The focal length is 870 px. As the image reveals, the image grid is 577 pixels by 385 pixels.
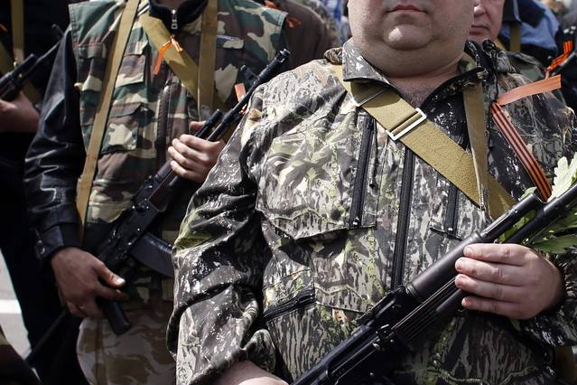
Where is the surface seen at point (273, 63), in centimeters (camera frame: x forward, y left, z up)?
(302, 5, 44)

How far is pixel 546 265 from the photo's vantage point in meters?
1.88

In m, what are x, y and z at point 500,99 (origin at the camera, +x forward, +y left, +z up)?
(2.10, -0.52, 0.23)

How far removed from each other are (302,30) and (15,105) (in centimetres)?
155

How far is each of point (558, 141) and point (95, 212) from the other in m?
1.77

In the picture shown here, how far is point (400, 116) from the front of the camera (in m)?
2.05

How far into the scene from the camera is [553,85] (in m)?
2.12

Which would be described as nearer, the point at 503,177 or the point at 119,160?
the point at 503,177

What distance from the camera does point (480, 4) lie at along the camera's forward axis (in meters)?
3.75

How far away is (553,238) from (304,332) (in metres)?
0.61

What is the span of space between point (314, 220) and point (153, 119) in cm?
136

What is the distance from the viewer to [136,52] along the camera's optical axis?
3.23 meters

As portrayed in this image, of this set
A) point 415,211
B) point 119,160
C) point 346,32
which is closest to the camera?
point 415,211

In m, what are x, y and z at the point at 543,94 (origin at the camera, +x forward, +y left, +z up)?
(2.20, -0.66, 0.26)

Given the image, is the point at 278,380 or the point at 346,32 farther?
the point at 346,32

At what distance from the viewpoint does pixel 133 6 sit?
334cm

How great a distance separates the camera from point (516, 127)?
209 cm

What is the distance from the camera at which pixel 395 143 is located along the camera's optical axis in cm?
205

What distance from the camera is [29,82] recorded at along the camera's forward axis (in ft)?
14.3

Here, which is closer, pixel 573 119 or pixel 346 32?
pixel 573 119

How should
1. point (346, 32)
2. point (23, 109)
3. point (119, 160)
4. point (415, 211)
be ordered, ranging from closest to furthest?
point (415, 211) → point (119, 160) → point (23, 109) → point (346, 32)

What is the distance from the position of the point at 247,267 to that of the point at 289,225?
0.22m

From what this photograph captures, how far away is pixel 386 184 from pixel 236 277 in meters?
0.43
